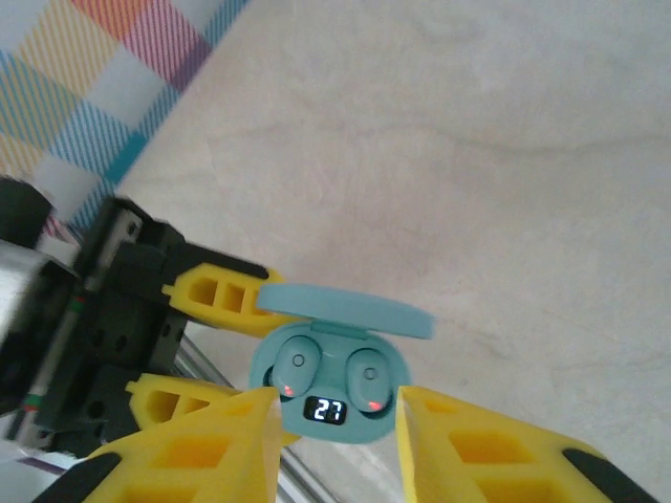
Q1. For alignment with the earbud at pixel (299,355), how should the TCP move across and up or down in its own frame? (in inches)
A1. 0.5 left, 1.0 down

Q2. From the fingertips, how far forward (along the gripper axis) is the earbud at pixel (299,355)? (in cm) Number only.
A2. 4.8

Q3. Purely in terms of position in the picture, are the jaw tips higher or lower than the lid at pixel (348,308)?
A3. Lower

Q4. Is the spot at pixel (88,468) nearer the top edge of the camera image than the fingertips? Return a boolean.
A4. False

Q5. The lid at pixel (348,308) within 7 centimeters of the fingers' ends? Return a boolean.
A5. True

